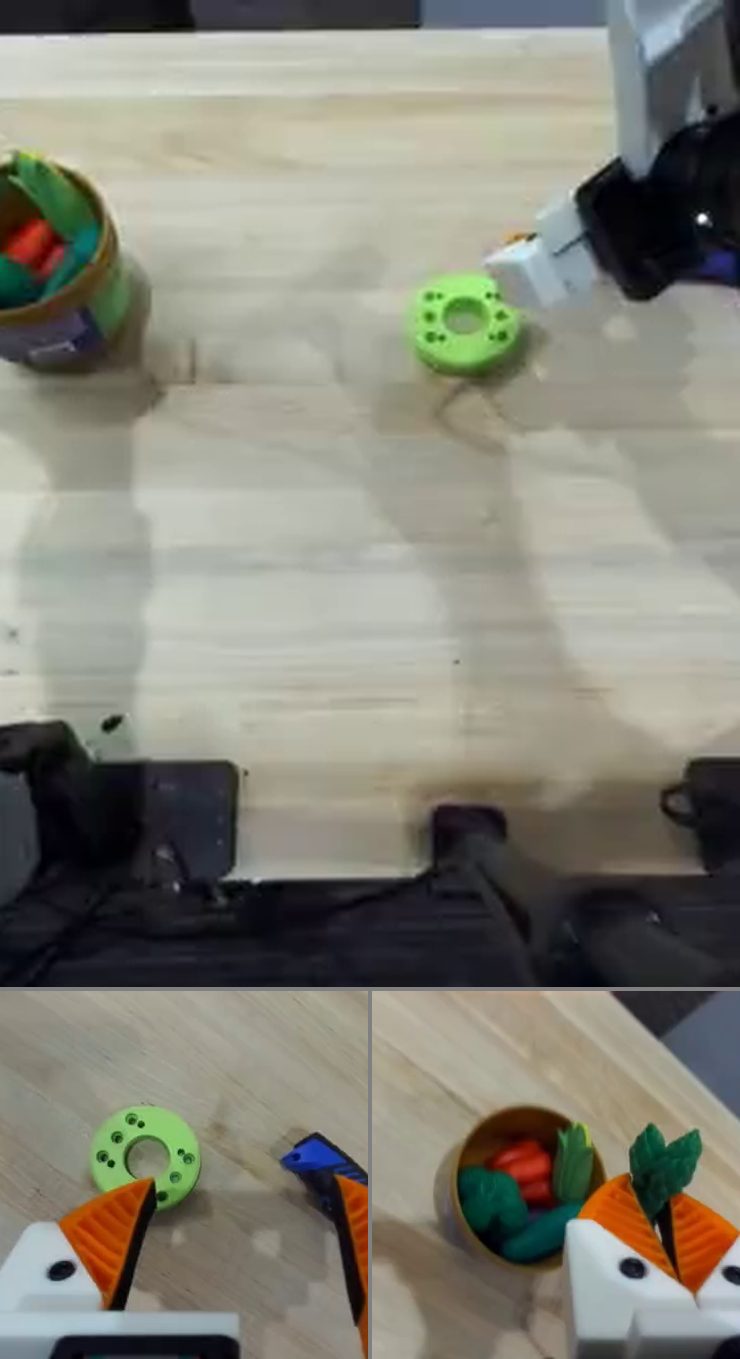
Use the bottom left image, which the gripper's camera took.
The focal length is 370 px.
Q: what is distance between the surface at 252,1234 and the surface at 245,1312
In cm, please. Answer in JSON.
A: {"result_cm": 6.8}
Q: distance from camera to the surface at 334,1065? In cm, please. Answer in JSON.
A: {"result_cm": 35.4}
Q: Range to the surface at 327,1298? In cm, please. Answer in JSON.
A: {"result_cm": 33.2}
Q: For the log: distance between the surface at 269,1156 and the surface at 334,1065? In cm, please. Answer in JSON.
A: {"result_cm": 11.6}
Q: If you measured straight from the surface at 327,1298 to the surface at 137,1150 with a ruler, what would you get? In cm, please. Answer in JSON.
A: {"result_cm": 21.8}
